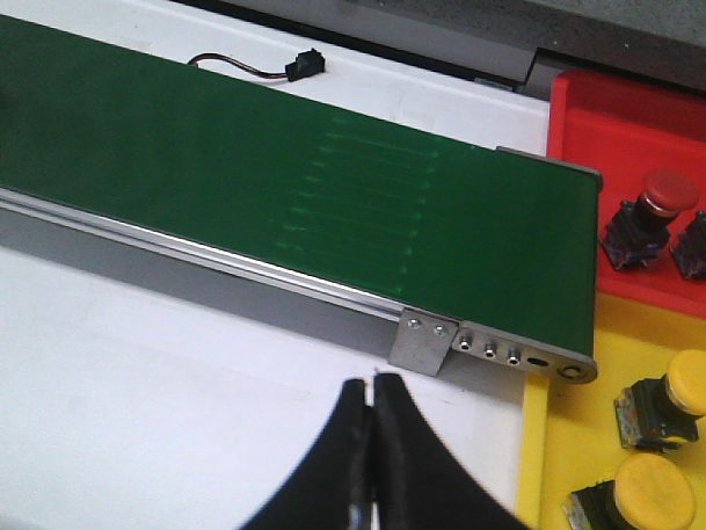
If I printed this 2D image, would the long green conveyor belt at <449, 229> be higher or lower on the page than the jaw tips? The long green conveyor belt at <449, 229> is higher in the 2D image.
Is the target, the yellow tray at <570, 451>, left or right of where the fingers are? Right, judging by the image.
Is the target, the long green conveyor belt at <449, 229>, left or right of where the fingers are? Right, judging by the image.
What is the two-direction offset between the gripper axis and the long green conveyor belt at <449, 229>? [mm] Shift 51 mm to the right and 36 mm down.
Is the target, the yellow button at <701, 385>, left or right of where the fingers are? Right, judging by the image.
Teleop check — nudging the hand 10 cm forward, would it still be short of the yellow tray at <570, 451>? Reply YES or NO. YES
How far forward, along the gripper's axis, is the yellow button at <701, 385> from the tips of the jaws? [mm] Looks like 167 mm.
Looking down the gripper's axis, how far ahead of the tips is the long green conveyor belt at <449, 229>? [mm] 253 mm.
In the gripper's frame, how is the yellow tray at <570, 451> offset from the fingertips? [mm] In the end effector's frame, the offset from the fingertips to the yellow tray at <570, 451> is 126 mm to the right, 165 mm down and 196 mm forward.
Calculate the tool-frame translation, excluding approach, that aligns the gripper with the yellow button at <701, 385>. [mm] Aligning the claw with the yellow button at <701, 385> in the gripper's own frame takes 180 mm to the right and 99 mm down.
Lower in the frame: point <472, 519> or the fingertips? Point <472, 519> is lower in the frame.
